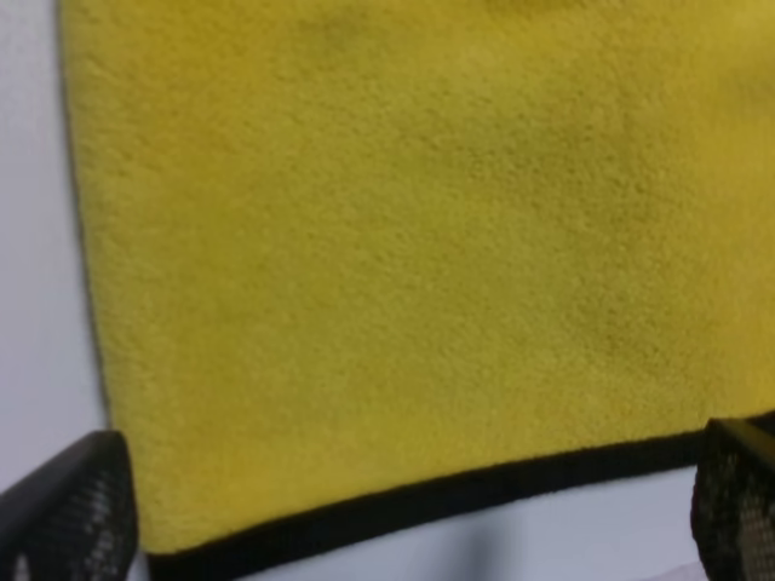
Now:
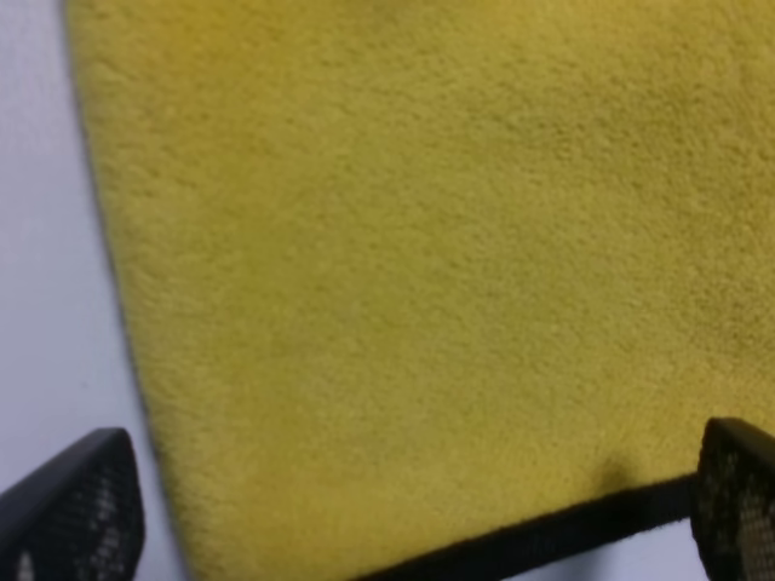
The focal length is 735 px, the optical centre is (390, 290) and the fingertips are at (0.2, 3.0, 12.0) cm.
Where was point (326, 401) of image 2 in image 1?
[260, 365]
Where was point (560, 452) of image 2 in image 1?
[457, 425]
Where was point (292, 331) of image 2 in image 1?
[235, 301]
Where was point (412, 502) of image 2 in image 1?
[328, 458]
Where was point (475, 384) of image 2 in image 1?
[390, 362]
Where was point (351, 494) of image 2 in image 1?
[275, 446]
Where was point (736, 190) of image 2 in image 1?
[616, 216]
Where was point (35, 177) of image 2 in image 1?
[23, 160]
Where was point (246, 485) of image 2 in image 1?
[185, 431]
